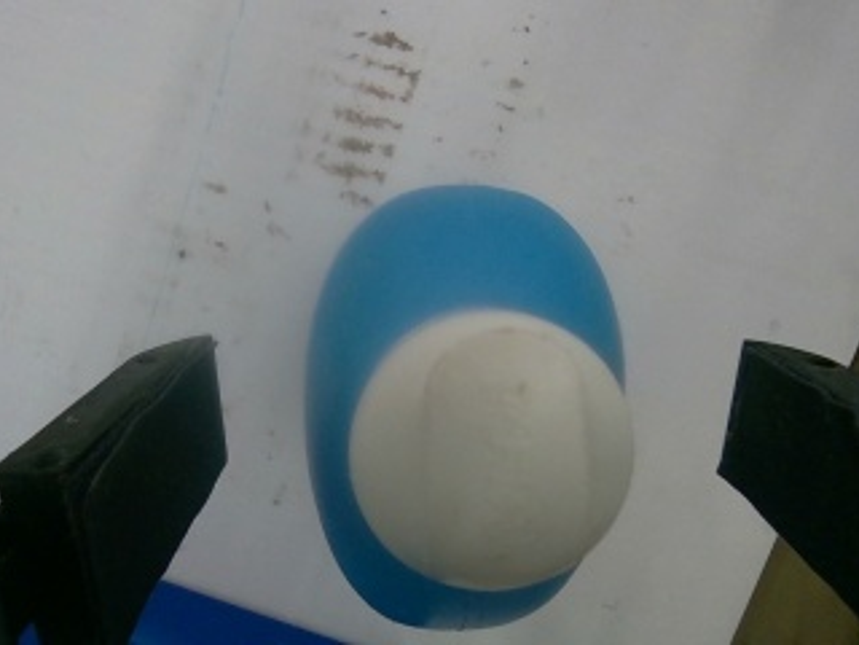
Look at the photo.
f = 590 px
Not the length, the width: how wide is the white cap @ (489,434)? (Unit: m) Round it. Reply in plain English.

From the image, the width of the white cap @ (489,434) is estimated at 0.03 metres.

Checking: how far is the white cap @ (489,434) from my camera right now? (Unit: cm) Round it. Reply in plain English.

The camera sees the white cap @ (489,434) at a depth of 6 centimetres.

